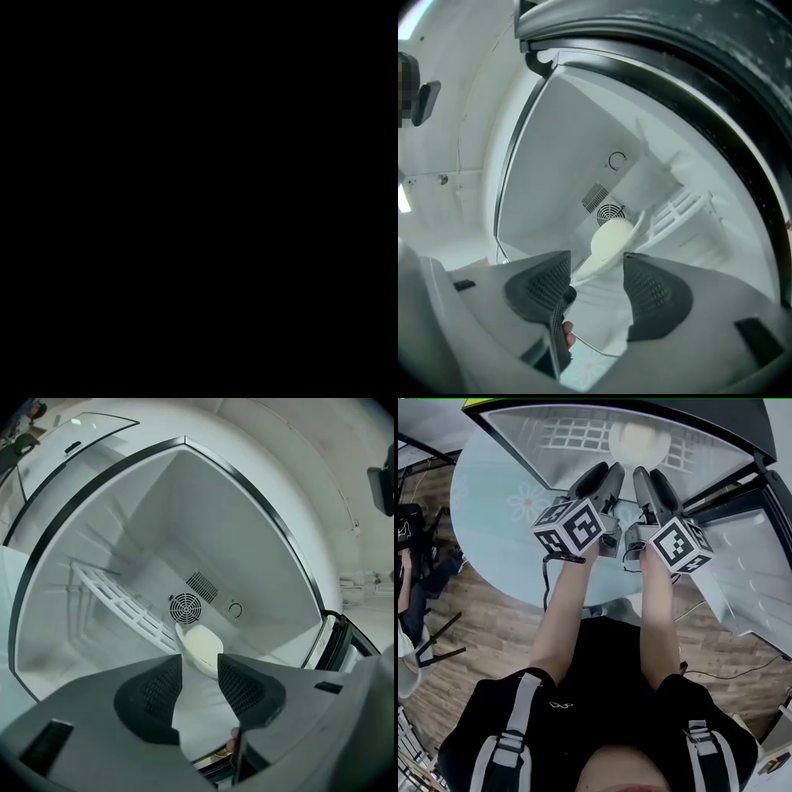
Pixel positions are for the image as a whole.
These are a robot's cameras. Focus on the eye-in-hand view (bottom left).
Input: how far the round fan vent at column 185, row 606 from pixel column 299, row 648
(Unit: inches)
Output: Approximately 10.4 inches.
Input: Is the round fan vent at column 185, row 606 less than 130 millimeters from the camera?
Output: no
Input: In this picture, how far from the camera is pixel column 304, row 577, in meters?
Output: The depth is 0.128 meters.
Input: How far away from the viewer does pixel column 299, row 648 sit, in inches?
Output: The depth is 6.3 inches.
